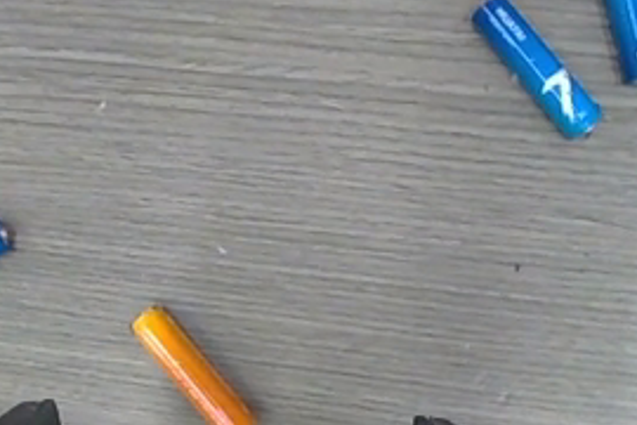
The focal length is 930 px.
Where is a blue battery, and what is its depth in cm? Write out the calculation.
Position in the image: (508, 31)
Opposite edges: (483, 4), (589, 131)
Size in pixels = sqrt((589 - 483)^2 + (131 - 4)^2) = 165 px
True size: about 4.2 cm
Depth = focal length * true size / size in pixels = 930 * 4.2 / 165 = 23.7 cm
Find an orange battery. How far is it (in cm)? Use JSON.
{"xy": [161, 334], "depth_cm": 24.1}
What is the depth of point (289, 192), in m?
0.248
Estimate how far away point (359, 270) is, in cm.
24.5
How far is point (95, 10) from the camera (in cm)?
25.7
